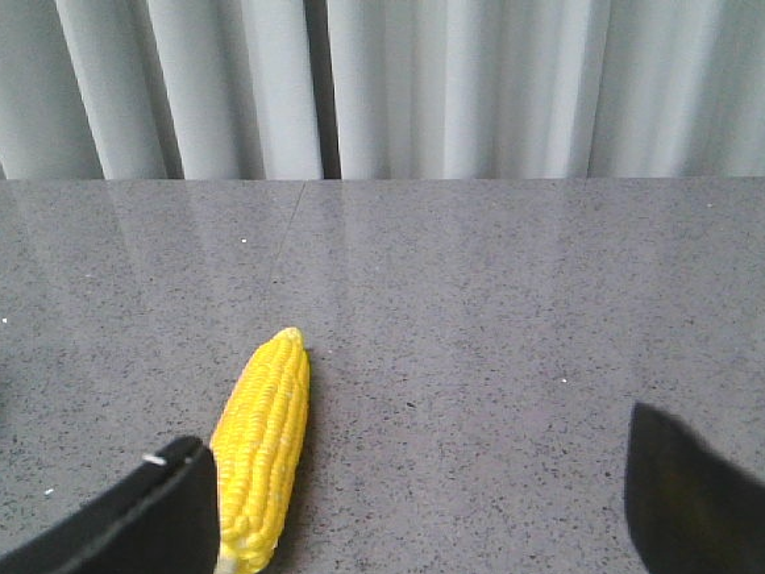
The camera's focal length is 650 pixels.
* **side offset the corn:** 85 mm left.
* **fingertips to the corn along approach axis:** 190 mm.
